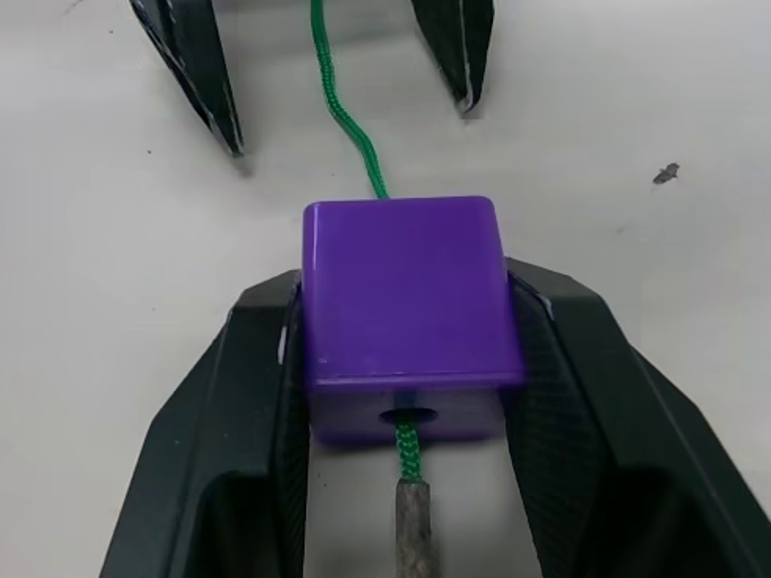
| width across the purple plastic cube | 1 inch |
